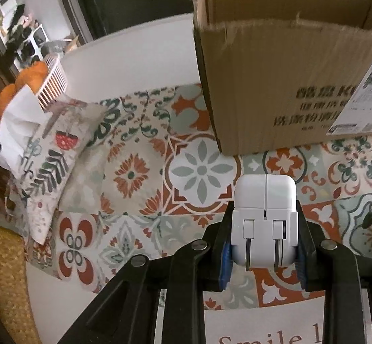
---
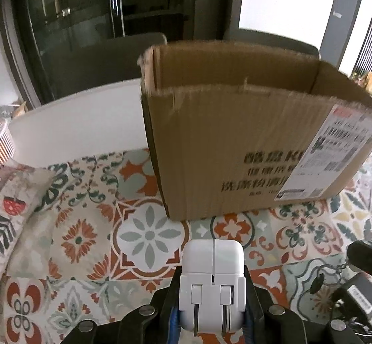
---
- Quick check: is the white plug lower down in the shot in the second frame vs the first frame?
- Yes
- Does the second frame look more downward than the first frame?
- No
